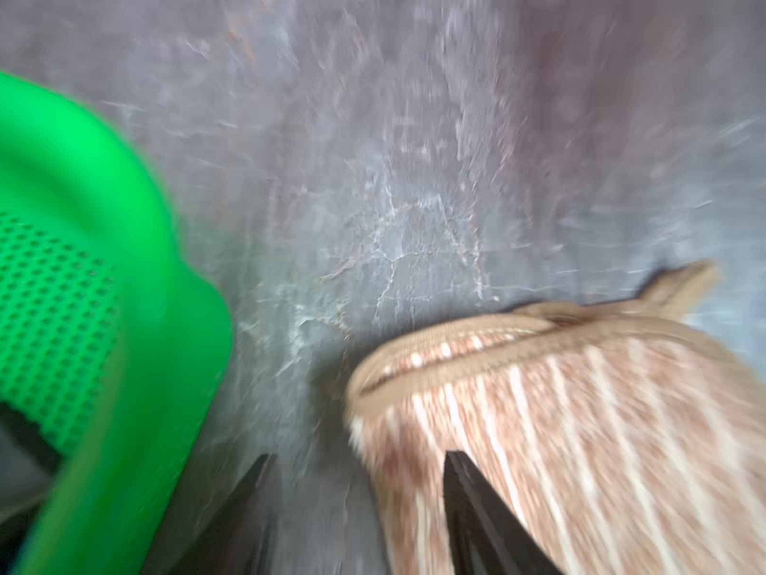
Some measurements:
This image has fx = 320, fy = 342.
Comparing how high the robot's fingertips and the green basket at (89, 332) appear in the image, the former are lower.
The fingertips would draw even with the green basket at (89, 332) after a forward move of 0.09 m.
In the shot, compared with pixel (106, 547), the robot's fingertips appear higher.
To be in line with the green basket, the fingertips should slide 0.15 m to the left.
